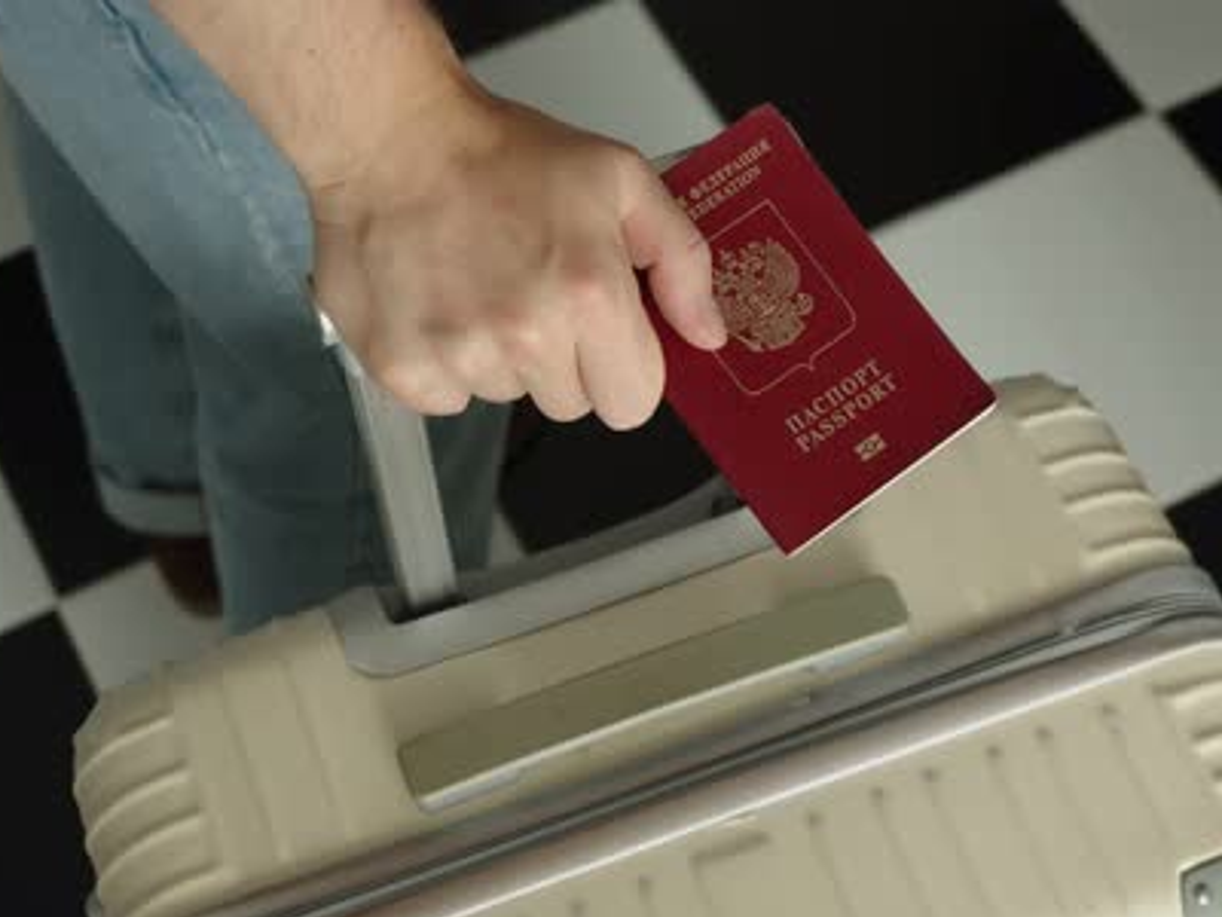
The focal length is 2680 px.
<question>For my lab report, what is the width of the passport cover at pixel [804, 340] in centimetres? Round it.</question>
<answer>8cm</answer>
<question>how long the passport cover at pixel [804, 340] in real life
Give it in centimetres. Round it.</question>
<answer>11cm</answer>
